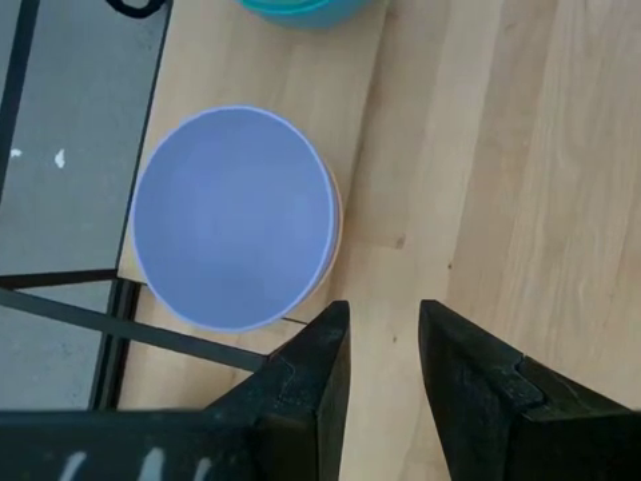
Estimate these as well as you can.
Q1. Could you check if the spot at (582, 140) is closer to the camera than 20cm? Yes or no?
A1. no

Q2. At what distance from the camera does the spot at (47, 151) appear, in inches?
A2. 58.4in

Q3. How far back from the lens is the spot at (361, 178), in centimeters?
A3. 40.7cm

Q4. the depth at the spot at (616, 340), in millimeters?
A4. 353mm

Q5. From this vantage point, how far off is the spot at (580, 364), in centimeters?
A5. 35.9cm

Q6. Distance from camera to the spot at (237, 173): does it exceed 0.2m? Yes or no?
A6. yes

